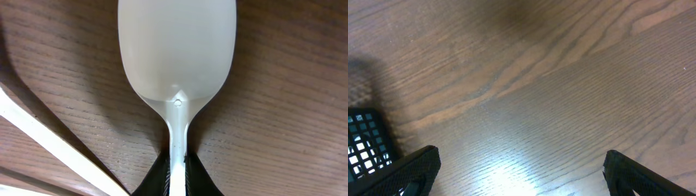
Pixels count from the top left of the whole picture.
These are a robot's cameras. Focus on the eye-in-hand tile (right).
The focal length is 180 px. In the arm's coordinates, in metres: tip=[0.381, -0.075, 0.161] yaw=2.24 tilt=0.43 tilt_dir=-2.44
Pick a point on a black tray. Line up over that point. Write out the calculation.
Black tray: pixel (361, 144)
Spot straight below the gripper: (522, 120)
Error right in the image ~ -0.207 m
Error up in the image ~ -0.026 m
Image right, in the arm's axes = (cos(yaw), sin(yaw)) = (cos(2.24), sin(2.24)) = (-0.620, 0.784)
Image up, in the arm's axes = (-sin(yaw), cos(yaw)) = (-0.784, -0.620)
Move = error right * image right + error up * image up = -0.207 * (-0.620, 0.784) + (-0.026) * (-0.784, -0.620) = (0.149, -0.146) m
New position = tip + move = (0.381, -0.075) + (0.149, -0.146) = (0.530, -0.221) m
Distance to move = sqrt(0.149**2 + (-0.146)**2) = 0.209 m
Already lined up (within 0.02 m)? 0.209 >= 0.02, so no
